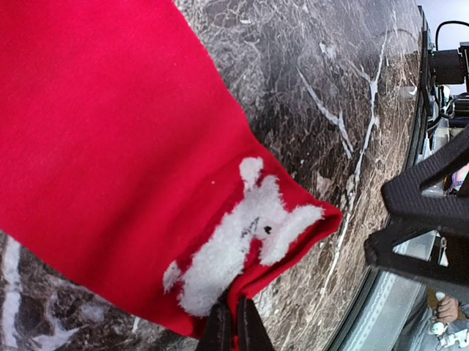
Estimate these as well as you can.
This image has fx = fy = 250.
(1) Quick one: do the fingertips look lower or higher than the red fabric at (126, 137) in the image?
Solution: lower
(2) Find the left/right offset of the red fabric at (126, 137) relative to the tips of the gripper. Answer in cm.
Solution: 3.0cm to the left
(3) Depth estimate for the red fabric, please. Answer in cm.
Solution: 6.4cm
